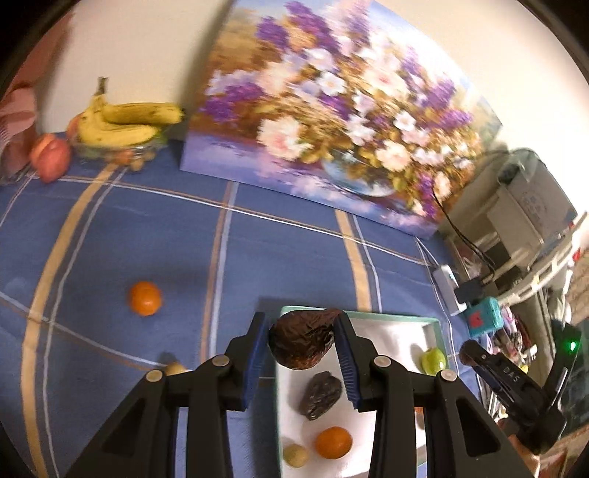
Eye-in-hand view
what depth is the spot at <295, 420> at about 19.3 centimetres
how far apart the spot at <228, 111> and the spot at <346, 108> about 18.2 centimetres
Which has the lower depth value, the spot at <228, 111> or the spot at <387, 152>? the spot at <228, 111>
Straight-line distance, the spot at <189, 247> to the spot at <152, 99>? about 30.5 centimetres
